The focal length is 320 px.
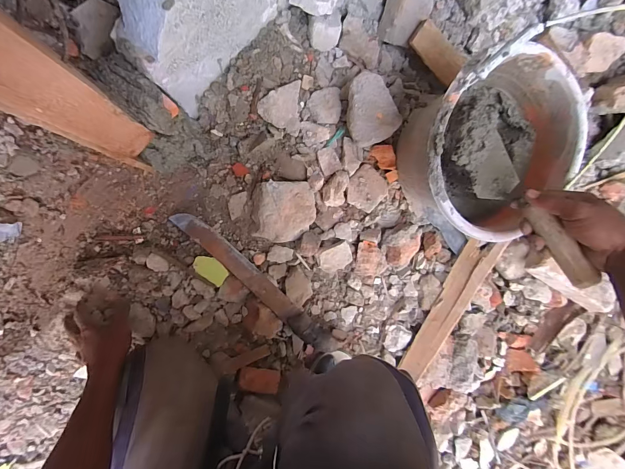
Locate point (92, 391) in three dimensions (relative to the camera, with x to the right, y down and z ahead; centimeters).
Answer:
(-30.5, 21.8, 44.8)

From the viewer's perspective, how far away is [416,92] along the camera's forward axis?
62.2 cm

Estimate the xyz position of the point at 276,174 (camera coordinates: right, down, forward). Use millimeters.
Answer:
(-68, -114, 620)

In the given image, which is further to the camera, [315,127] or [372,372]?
[315,127]

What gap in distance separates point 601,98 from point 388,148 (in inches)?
19.08

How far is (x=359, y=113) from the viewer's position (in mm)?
535

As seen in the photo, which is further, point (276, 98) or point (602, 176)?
point (602, 176)

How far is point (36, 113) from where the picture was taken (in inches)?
11.17

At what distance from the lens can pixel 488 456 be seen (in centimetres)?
77.4

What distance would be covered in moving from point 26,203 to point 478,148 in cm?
75.4

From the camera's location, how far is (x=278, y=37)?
54.1cm

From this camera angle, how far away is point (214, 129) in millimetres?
566

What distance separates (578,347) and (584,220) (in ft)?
1.838

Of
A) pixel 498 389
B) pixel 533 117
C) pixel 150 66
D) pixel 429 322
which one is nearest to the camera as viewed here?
pixel 150 66

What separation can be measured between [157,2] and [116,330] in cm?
45.7

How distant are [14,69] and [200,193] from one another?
0.369 meters

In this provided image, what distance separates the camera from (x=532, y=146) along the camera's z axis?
537 mm

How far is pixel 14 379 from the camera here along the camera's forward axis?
557mm

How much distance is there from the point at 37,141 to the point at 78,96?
36.1cm

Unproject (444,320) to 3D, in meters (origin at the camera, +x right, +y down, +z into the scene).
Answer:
(0.265, 0.172, 0.646)

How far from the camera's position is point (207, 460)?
0.425 metres

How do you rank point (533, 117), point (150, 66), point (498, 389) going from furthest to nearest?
1. point (498, 389)
2. point (533, 117)
3. point (150, 66)

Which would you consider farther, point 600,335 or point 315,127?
point 600,335
